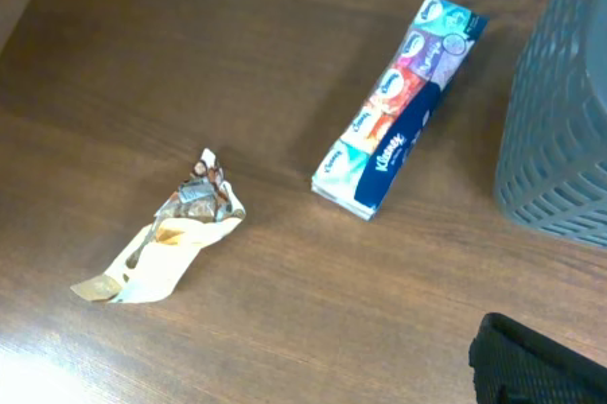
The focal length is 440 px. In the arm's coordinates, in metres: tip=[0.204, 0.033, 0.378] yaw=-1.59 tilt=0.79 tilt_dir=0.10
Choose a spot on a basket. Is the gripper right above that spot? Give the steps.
Basket: pixel (590, 173)
Where the gripper would land: (296, 338)
Offset right in the picture ≈ 0.194 m
Offset up in the picture ≈ 0.101 m
Picture right, in the arm's axes = (cos(yaw), sin(yaw)) = (cos(-1.59), sin(-1.59)) = (-0.019, -1.000)
Picture up, in the arm's axes = (-sin(yaw), cos(yaw)) = (1.000, -0.019)
Move = offset right × picture right + offset up × picture up = 0.194 × (-0.019, -1.000) + 0.101 × (1.000, -0.019) = (0.097, -0.196) m
New position = tip + move = (0.204, 0.033) + (0.097, -0.196) = (0.301, -0.163) m
Length of the move = √(0.097² + (-0.196)²) = 0.219 m
Lined up (within 0.02 m)? 0.219 ≥ 0.02, so no
